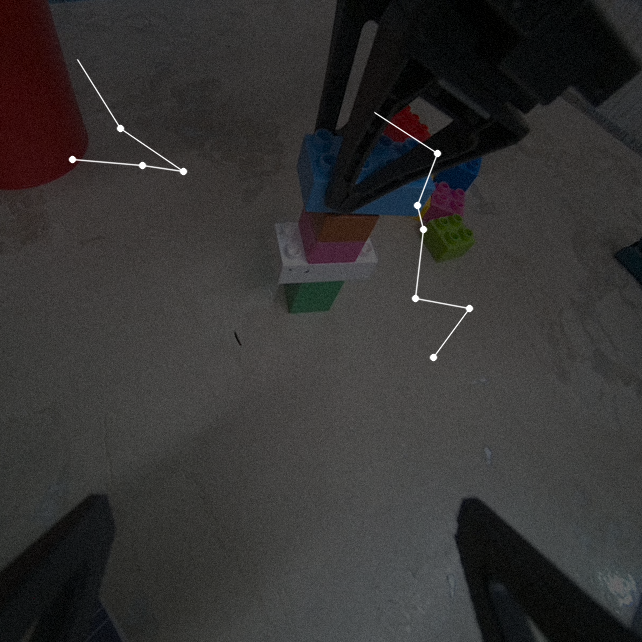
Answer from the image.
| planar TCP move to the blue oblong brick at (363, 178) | Right 3 centimetres; up 6 centimetres. |
